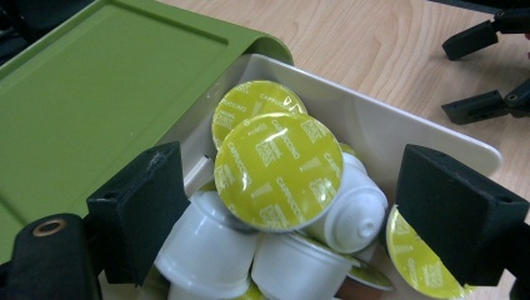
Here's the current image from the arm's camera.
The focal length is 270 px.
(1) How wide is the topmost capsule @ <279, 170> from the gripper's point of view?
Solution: 52 mm.
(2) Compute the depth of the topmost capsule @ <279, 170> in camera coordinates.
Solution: 110 mm.
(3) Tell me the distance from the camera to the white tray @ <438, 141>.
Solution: 120 mm.
